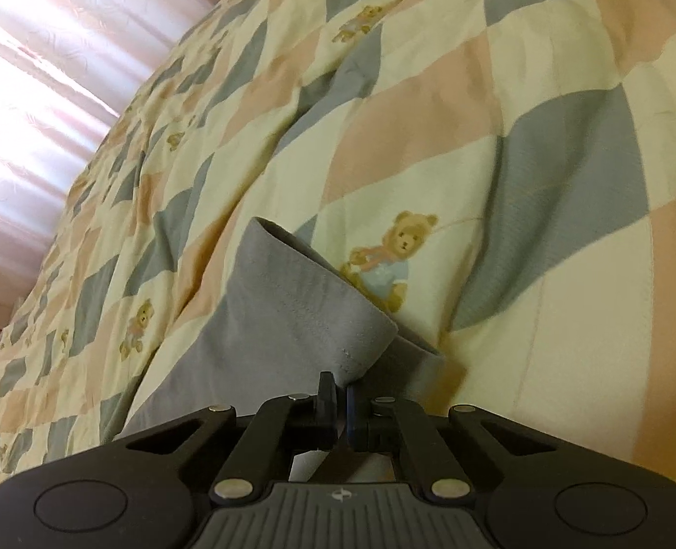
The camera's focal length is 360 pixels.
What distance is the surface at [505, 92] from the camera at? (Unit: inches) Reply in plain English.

From where the picture was taken, the surface at [505, 92] is about 9.2in away.

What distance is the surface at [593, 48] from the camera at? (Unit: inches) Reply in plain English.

From where the picture was taken, the surface at [593, 48] is about 7.9in away.

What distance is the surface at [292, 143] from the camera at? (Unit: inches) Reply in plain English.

From where the picture was taken, the surface at [292, 143] is about 13.3in away.

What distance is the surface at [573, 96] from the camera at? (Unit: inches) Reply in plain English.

From where the picture was taken, the surface at [573, 96] is about 7.7in away.

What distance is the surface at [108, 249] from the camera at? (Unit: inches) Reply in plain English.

From where the picture was taken, the surface at [108, 249] is about 20.7in away.

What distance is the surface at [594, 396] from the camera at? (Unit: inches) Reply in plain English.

From where the picture was taken, the surface at [594, 396] is about 4.8in away.

